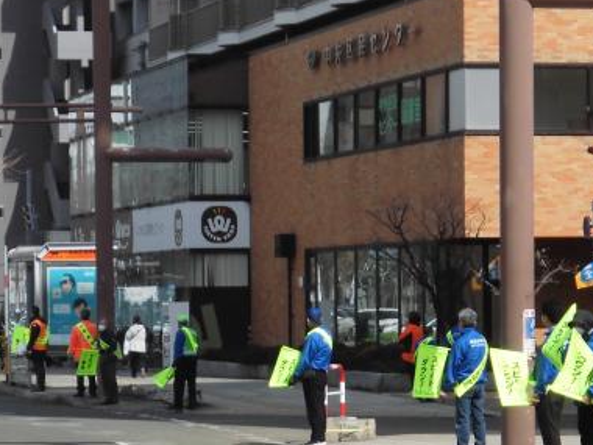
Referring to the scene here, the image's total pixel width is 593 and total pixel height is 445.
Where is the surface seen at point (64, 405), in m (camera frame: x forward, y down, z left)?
(40.72, 3.48, 4.41)

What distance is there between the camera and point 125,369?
196 feet

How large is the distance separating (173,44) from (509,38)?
147 ft

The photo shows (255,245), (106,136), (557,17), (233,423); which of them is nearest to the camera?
(233,423)

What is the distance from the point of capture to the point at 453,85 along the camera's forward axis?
47.3 m

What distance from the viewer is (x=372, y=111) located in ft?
171

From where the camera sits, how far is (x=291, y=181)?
57.8 meters

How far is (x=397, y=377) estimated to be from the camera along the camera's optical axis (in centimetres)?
4266

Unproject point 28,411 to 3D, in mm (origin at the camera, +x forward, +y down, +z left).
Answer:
(38258, 3378, 4790)

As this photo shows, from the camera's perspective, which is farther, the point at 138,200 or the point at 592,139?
the point at 138,200

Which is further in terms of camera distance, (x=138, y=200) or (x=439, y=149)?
(x=138, y=200)

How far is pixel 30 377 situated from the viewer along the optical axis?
47520 millimetres

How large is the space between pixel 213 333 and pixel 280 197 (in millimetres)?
5233

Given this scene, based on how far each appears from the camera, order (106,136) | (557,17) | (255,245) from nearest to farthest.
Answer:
(106,136) < (557,17) < (255,245)

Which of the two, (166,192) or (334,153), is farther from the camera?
(166,192)

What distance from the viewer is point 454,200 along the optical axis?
4695 centimetres

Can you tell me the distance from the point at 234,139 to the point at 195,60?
340cm

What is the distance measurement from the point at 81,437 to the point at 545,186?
65.6 ft

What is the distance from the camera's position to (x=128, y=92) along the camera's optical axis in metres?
70.0

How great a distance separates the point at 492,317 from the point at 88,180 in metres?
28.6

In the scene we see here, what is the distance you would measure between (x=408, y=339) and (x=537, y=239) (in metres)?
8.71

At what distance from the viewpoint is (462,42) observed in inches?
1849

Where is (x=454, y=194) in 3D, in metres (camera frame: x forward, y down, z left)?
(47.05, -0.62, -3.48)
